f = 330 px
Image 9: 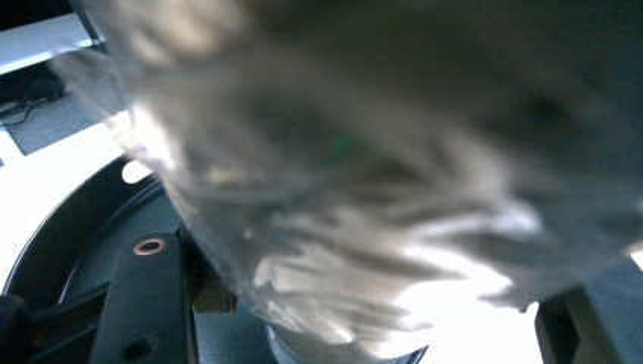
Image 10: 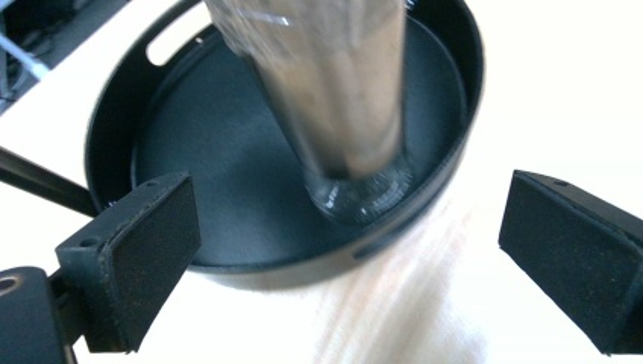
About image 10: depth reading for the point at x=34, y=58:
1801 mm.
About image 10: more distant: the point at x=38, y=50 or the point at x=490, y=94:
The point at x=38, y=50.
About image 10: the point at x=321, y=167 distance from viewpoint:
152 mm.
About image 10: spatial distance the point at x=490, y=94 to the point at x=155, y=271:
207 mm.
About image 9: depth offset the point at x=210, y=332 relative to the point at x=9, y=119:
-1632 mm.
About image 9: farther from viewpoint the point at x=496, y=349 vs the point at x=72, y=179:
The point at x=72, y=179.
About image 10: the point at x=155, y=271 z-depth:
71 mm.
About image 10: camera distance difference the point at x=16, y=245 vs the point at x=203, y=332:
62 mm.
